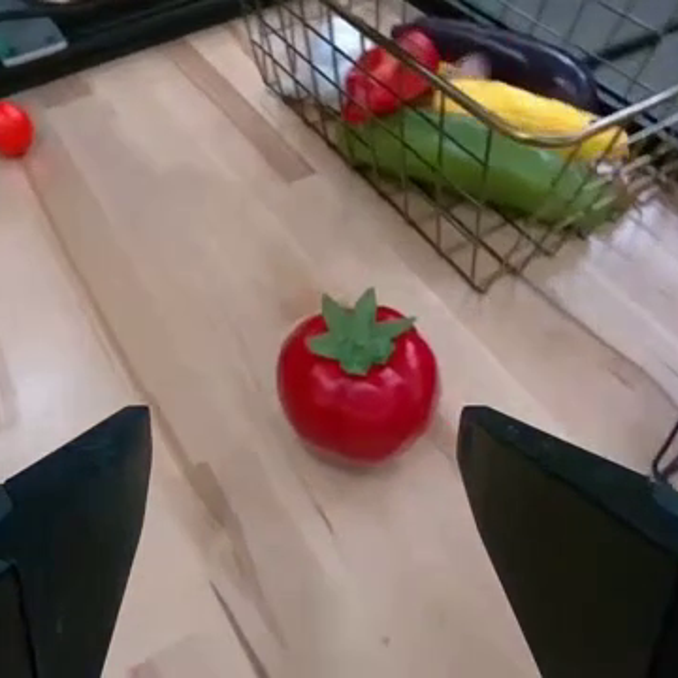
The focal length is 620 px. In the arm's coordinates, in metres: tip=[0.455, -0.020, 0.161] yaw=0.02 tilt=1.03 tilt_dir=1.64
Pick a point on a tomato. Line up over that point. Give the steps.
Tomato: at (355, 358)
Going straight down, the gripper lands at: (321, 643)
Error right in the image ≈ 0.017 m
Error up in the image ≈ 0.089 m
Image right, in the arm's axes = (cos(yaw), sin(yaw)) = (cos(0.02), sin(0.02)) = (1.000, 0.020)
Image up, in the arm's axes = (-sin(yaw), cos(yaw)) = (-0.020, 1.000)
Move = error right × image right + error up × image up = 0.017 × (1.000, 0.020) + 0.089 × (-0.020, 1.000) = (0.015, 0.089) m
Target = tip + move = (0.455, -0.020) + (0.015, 0.089) = (0.470, 0.069) m
Length of the move = √(0.015² + 0.089²) = 0.090 m
Already lined up (within 0.02 m)? 0.090 ≥ 0.02, so no
